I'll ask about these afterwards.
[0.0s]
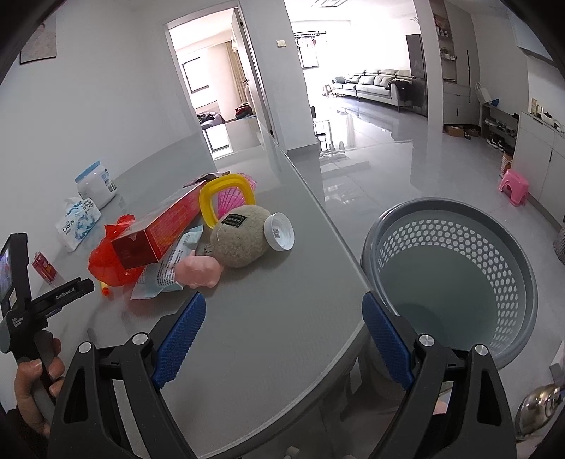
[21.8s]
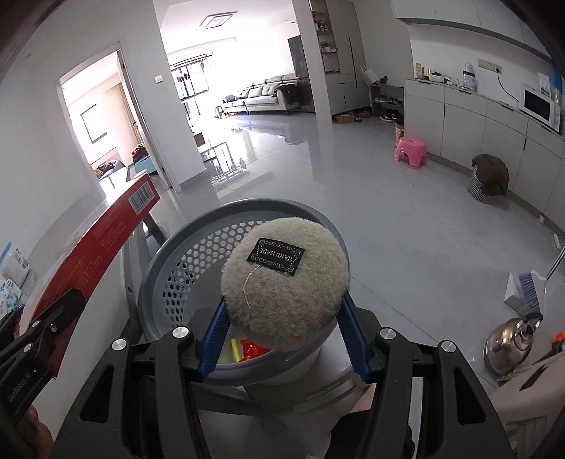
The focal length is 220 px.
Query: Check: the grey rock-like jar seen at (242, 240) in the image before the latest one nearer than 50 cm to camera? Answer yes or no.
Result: Yes.
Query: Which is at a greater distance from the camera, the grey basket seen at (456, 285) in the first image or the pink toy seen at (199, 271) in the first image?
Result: Looks like the grey basket.
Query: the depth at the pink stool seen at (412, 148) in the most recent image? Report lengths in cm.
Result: 160.7 cm or so.
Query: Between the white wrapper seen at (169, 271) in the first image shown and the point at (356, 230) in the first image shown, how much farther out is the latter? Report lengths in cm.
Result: Depth difference is 110.2 cm.
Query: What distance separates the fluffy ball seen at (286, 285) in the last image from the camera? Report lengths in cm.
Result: Roughly 9.5 cm from the viewpoint.
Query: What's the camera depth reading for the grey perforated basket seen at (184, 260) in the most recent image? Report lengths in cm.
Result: Somewhere near 32.5 cm.
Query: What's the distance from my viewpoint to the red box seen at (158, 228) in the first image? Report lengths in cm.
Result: Estimated at 18.8 cm.
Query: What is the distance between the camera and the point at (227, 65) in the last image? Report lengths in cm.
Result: It's 475.3 cm away.
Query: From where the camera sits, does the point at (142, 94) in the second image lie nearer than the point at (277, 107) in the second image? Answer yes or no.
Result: Yes.
